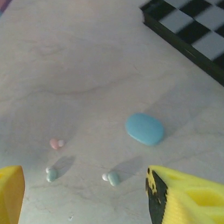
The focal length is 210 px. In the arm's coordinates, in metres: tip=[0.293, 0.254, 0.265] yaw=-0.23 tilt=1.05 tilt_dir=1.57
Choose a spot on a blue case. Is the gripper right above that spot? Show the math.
Blue case: pixel (144, 128)
Spot straight below the gripper: (152, 209)
Gap right in the image ≈ 0.011 m (measured in the arm's xy plane; from this camera angle, the point appears left of the landing spot)
Gap up in the image ≈ 0.108 m
Image right, in the arm's axes = (cos(yaw), sin(yaw)) = (cos(-0.23), sin(-0.23)) = (0.974, -0.228)
Image up, in the arm's axes = (-sin(yaw), cos(yaw)) = (0.228, 0.974)
Move = gap right × image right + gap up × image up = 0.011 × (0.974, -0.228) + 0.108 × (0.228, 0.974) = (0.035, 0.103) m
Target = tip + move = (0.293, 0.254) + (0.035, 0.103) = (0.328, 0.357) m
Length of the move = √(0.035² + 0.103²) = 0.109 m
Lined up (within 0.02 m)? 0.109 ≥ 0.02, so no
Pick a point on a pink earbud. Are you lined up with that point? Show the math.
Pink earbud: pixel (56, 143)
Spot straight below the gripper: (152, 209)
Gap right in the image ≈ -0.151 m
Gap up in the image ≈ 0.113 m
Image right, in the arm's axes = (cos(yaw), sin(yaw)) = (cos(-0.23), sin(-0.23)) = (0.974, -0.228)
Image up, in the arm's axes = (-sin(yaw), cos(yaw)) = (0.228, 0.974)
Move = gap right × image right + gap up × image up = -0.151 × (0.974, -0.228) + 0.113 × (0.228, 0.974) = (-0.121, 0.144) m
Target = tip + move = (0.293, 0.254) + (-0.121, 0.144) = (0.172, 0.398) m
Length of the move = √((-0.121)² + 0.144²) = 0.188 m
Lined up (within 0.02 m)? 0.188 ≥ 0.02, so no
